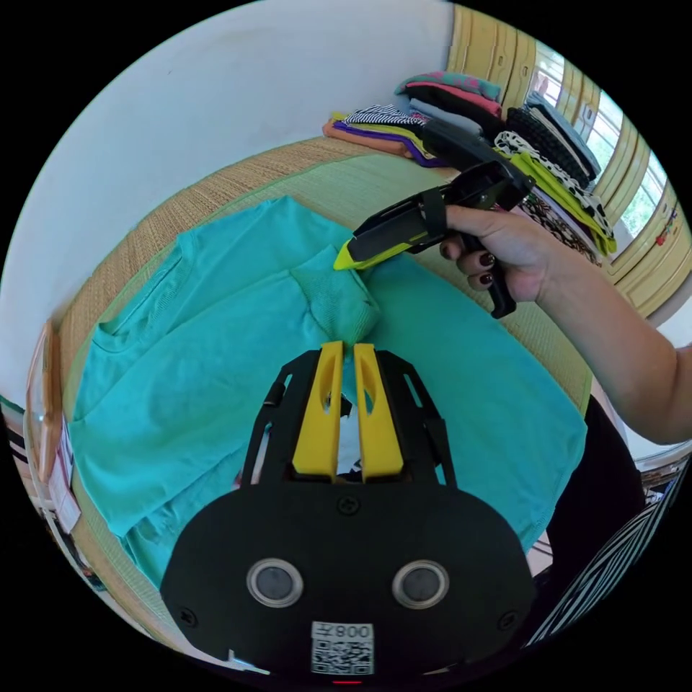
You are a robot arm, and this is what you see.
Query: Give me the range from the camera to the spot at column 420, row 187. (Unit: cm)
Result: 45.5
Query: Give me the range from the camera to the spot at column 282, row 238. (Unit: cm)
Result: 34.0
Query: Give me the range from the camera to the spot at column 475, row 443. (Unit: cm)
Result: 23.0
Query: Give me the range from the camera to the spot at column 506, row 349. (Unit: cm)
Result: 27.6
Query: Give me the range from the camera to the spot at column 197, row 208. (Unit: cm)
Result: 39.9
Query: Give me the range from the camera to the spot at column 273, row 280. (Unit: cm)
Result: 29.6
